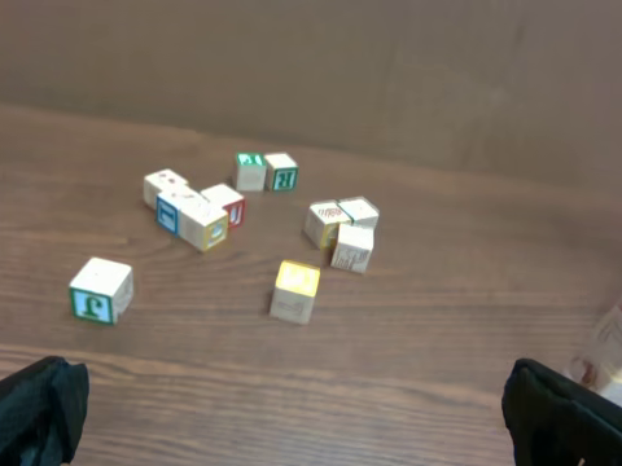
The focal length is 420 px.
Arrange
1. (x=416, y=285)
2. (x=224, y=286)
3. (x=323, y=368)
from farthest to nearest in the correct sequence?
(x=416, y=285) > (x=224, y=286) > (x=323, y=368)

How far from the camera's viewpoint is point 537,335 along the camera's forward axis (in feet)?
1.179

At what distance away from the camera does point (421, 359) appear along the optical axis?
0.310 m

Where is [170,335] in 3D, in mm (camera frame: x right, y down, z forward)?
(-96, 70, 279)

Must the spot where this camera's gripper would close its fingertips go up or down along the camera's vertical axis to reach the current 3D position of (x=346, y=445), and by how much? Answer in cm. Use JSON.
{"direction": "down", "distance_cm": 8.9}

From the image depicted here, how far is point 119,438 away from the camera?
0.218 metres

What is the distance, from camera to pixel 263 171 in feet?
1.480

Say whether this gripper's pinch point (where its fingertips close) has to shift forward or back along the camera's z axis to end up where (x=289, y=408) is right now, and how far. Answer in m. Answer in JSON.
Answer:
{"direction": "forward", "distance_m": 0.161}

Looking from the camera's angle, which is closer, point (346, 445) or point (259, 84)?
point (346, 445)

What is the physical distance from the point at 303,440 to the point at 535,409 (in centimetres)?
18.2

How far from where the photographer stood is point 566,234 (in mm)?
520

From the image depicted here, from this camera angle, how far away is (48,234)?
335 mm

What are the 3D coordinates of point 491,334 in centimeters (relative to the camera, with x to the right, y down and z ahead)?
(14.5, 8.2, 34.9)

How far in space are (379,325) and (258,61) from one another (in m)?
0.376

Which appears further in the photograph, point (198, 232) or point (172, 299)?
point (198, 232)

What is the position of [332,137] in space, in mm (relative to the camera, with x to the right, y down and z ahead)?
(29, -134, 595)

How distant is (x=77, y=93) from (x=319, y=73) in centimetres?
33.3

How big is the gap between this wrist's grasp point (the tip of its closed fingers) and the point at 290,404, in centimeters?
17.8

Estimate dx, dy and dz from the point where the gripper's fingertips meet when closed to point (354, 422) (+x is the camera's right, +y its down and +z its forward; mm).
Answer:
(34, 81, 162)

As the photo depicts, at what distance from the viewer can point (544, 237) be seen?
19.91 inches

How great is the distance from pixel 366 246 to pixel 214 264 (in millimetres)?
129

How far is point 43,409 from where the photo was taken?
7.9cm

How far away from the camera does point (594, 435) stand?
7.1 cm

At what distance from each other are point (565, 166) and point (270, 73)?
0.449 m

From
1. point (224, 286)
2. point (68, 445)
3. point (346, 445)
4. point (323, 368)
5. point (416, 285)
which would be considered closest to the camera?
point (68, 445)

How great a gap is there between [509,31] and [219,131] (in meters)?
0.389

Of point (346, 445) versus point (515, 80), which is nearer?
point (346, 445)
